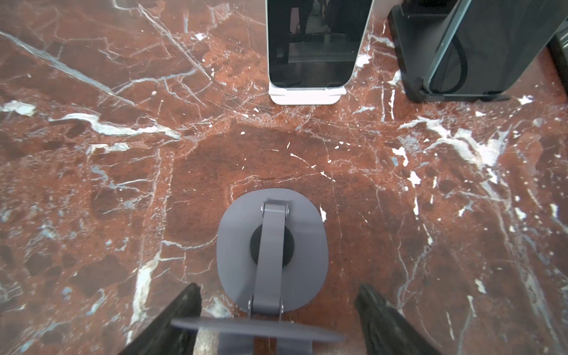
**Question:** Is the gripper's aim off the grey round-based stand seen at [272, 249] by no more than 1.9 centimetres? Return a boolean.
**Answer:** true

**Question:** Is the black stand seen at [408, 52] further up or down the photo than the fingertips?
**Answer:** up

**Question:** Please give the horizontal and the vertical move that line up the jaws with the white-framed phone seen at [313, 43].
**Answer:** 3.0 centimetres to the right and 10.5 centimetres up

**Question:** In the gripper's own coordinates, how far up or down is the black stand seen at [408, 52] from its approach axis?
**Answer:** 10.4 centimetres up

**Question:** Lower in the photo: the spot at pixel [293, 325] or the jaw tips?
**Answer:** the spot at pixel [293, 325]

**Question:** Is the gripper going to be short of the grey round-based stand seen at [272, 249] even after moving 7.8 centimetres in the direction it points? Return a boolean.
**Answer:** false

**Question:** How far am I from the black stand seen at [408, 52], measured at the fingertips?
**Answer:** 24.2 centimetres

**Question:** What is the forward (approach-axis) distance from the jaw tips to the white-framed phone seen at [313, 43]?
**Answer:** 11.4 centimetres

